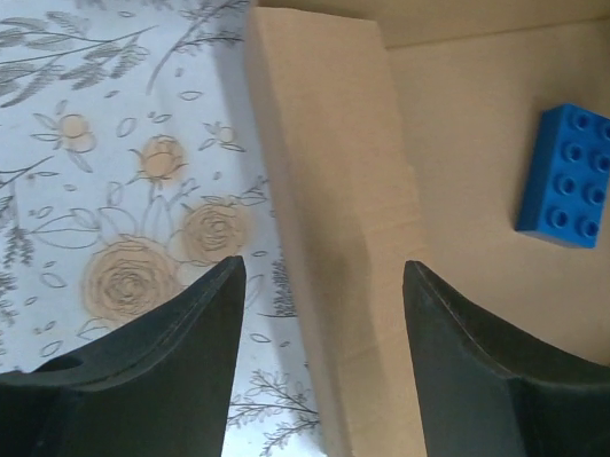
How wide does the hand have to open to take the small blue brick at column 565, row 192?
37 mm
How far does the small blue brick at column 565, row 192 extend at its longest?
65 mm
